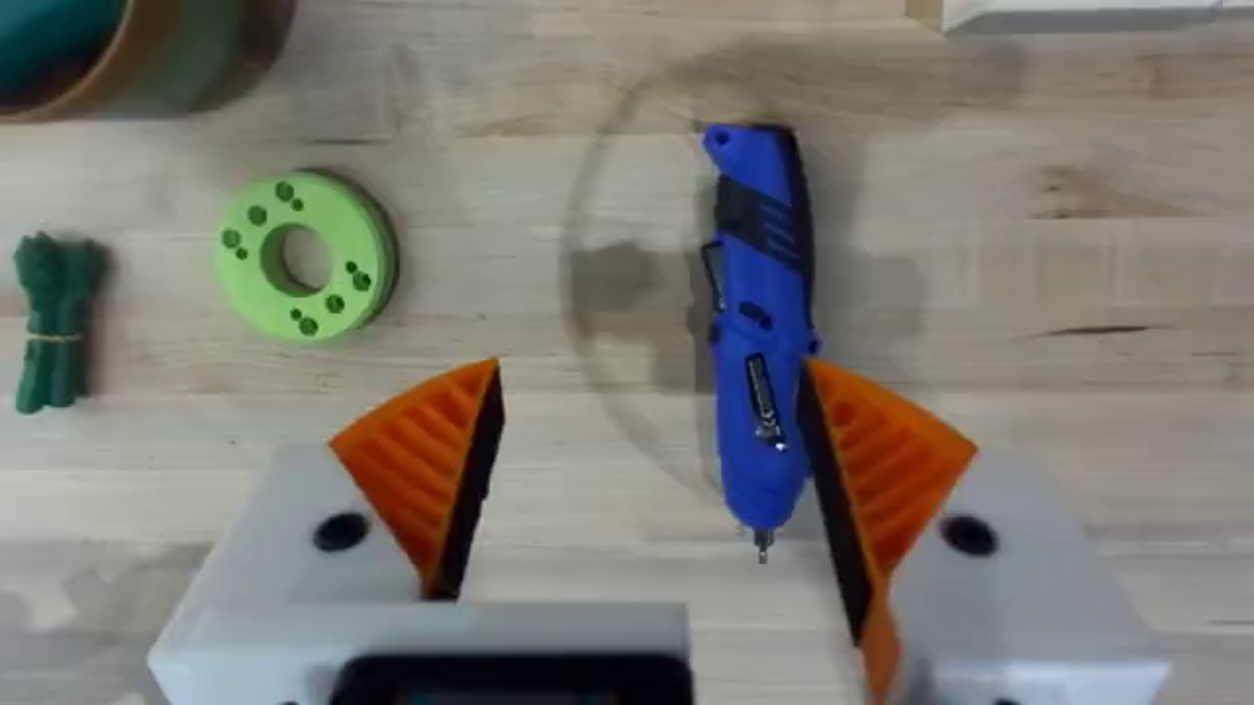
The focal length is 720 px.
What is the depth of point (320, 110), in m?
0.37
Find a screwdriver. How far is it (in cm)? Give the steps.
Location: (755, 294)
Opposite edges: (751, 126), (771, 538)
Span in pixels = sqrt((771 - 751)^2 + (538 - 126)^2) = 412 px
True span ≈ 20.7 cm
Depth = focal length * true span / span in pixels = 720 * 20.7 / 412 = 36.2 cm
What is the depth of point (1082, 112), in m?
0.35
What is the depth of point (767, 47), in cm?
35.2
